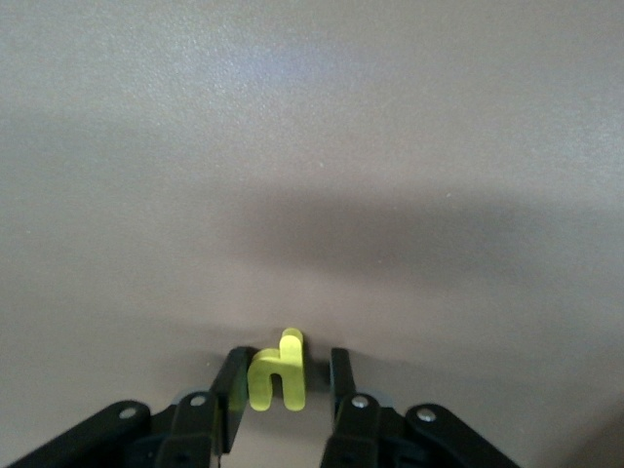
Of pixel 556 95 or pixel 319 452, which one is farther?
pixel 319 452

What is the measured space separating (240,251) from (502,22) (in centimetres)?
12.4

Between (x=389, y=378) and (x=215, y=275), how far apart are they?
8.3 cm

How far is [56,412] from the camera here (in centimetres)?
16.9

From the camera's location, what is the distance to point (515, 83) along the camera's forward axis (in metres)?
0.131

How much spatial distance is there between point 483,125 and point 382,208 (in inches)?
1.82

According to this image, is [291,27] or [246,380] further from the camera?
[246,380]

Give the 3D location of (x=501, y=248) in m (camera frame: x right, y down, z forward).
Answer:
(0.071, 0.005, 0.143)

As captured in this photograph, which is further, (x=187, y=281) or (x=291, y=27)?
(x=187, y=281)

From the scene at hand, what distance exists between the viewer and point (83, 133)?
5.64 inches

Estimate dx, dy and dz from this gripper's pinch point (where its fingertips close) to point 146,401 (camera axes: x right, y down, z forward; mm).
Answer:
(-63, 13, 1)

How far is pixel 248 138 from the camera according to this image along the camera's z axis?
14.0 cm

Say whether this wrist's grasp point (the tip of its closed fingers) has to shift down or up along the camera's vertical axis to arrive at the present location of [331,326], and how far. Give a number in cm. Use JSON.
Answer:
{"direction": "up", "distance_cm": 2.3}

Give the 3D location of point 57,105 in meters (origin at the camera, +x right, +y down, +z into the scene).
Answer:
(-0.098, -0.049, 0.142)

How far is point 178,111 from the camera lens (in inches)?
5.50

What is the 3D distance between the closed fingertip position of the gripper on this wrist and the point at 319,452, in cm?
3.9

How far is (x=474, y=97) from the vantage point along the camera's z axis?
13.3 centimetres

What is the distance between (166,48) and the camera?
136 millimetres

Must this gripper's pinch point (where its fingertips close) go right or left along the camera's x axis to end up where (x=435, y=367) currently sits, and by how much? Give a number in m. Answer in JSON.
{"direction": "right", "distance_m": 0.060}

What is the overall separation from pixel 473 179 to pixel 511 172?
1.4 centimetres

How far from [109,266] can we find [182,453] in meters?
0.092

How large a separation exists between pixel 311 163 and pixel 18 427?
7.08 inches

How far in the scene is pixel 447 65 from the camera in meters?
0.131

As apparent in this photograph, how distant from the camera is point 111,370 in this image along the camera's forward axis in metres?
0.163

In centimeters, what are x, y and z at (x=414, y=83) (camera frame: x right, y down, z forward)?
(3.6, -5.4, 13.3)

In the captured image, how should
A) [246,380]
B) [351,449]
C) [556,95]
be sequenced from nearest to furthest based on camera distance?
[351,449], [556,95], [246,380]

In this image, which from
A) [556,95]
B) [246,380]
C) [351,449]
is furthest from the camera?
[246,380]
